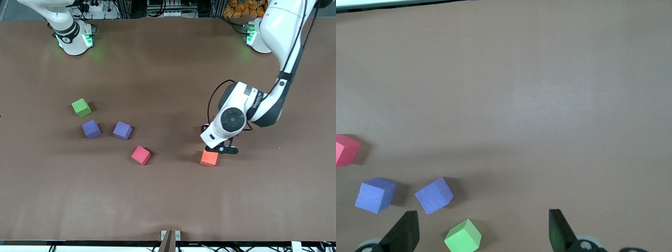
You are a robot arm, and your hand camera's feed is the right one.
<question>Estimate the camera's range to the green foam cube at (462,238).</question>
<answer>51.8cm</answer>
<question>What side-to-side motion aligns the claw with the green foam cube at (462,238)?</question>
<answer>left by 7.1cm</answer>
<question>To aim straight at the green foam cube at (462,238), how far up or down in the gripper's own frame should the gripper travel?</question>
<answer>down by 23.0cm</answer>
